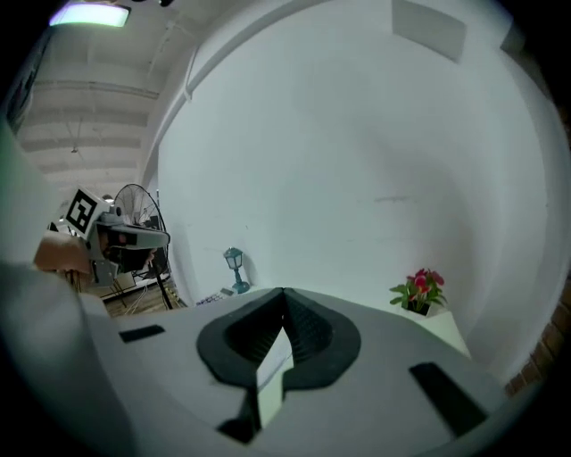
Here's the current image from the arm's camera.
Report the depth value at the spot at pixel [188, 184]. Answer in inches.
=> 30.5 inches
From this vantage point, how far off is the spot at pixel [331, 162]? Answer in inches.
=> 13.2 inches
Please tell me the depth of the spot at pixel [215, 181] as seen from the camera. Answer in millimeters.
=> 603 millimeters
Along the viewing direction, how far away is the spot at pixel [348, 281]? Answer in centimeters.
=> 35.0 centimeters
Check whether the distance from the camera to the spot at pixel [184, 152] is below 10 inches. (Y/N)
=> N
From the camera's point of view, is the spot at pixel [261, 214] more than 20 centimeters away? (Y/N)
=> Y
